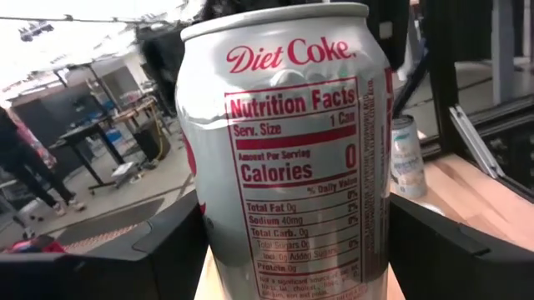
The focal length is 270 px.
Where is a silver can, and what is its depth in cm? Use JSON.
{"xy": [284, 84], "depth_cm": 6.2}
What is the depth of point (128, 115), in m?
4.213
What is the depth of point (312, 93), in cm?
6.3
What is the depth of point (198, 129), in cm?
7.1
